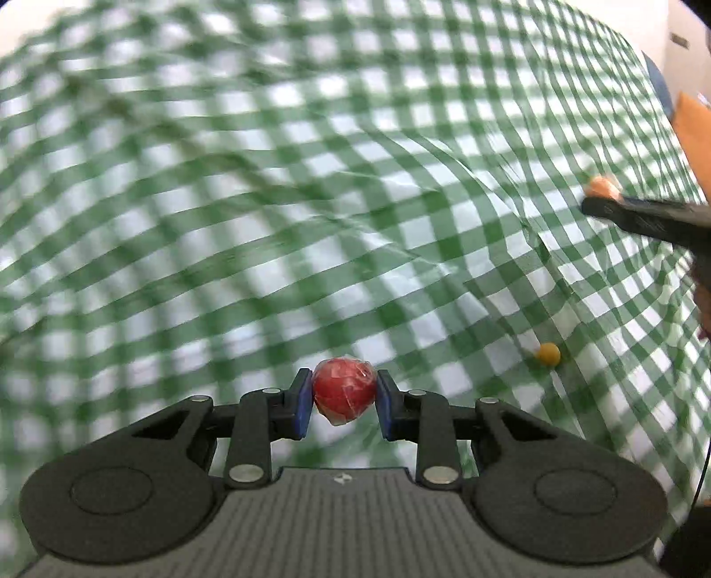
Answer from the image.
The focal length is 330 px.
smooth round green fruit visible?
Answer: no
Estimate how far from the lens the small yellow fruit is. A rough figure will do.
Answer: It's roughly 293 mm from the lens.
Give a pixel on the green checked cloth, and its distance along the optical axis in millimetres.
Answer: (266, 200), 339 mm
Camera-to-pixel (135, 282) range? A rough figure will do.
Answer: About 338 mm.
